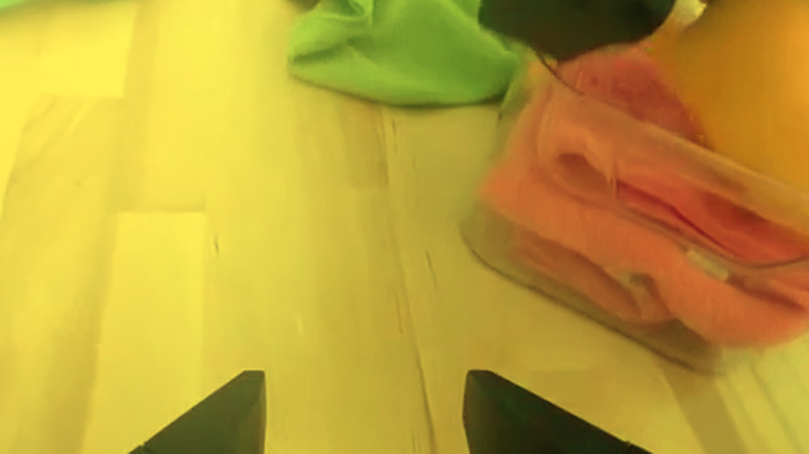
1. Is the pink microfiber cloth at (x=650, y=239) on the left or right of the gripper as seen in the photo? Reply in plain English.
The pink microfiber cloth at (x=650, y=239) is positioned to the gripper's right.
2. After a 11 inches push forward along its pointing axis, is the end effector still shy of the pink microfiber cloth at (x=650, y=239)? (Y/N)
N
